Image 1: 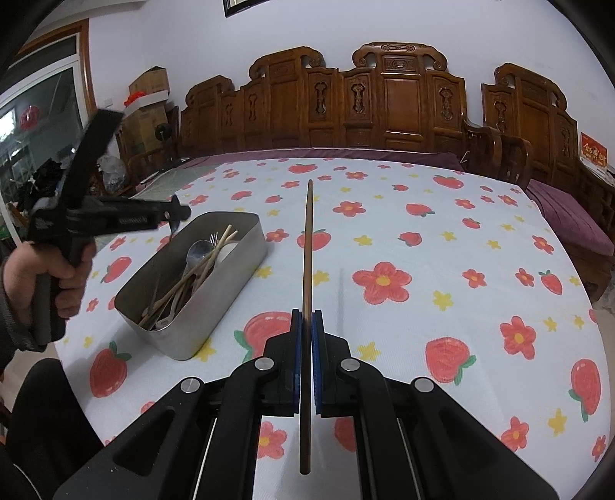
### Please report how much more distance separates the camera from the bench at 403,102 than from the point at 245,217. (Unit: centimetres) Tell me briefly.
About 63.9 cm further away.

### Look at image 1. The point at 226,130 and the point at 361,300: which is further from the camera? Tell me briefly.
The point at 226,130.

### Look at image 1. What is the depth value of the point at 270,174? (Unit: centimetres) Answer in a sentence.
The point at 270,174 sits about 61.3 cm away.

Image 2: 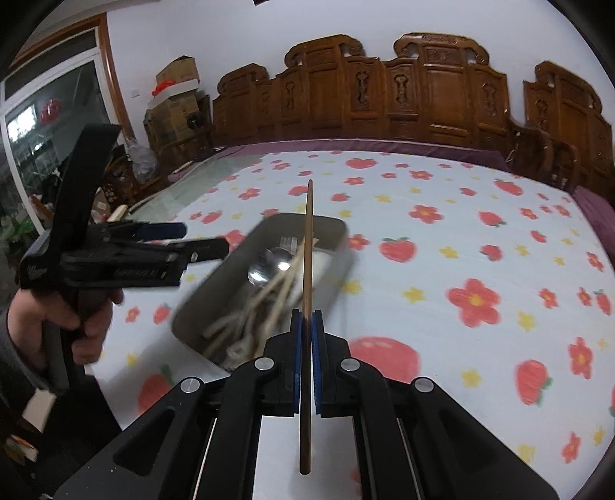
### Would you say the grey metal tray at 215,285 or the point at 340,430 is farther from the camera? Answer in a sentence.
The grey metal tray at 215,285 sits farther back.

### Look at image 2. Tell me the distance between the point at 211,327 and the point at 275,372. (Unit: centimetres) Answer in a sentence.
The distance is about 20.3 cm.

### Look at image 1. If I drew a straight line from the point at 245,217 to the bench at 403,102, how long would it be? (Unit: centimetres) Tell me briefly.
Looks like 115.8 cm.

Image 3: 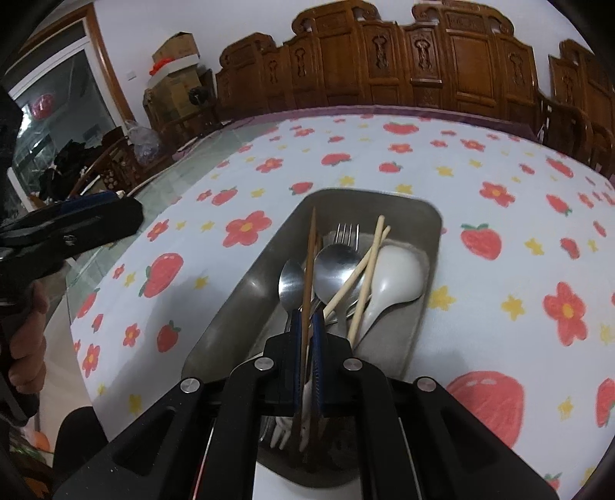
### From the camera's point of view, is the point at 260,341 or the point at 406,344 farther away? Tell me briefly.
The point at 260,341.

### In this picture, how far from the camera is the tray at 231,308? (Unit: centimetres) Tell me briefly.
Looks like 15.5 cm.

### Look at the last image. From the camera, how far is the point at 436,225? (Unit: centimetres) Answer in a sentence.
I'd say 16.3 cm.

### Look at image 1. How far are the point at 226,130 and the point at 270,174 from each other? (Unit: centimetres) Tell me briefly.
Around 121.3 cm.

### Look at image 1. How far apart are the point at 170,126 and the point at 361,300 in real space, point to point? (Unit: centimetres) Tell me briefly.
About 200.3 cm, straight-line.

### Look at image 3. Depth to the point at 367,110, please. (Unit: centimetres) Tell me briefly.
Depth: 92.1 cm.

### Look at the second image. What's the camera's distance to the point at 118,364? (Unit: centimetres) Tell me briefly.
22.6 cm from the camera.

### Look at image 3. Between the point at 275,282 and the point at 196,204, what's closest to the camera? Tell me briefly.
The point at 275,282.

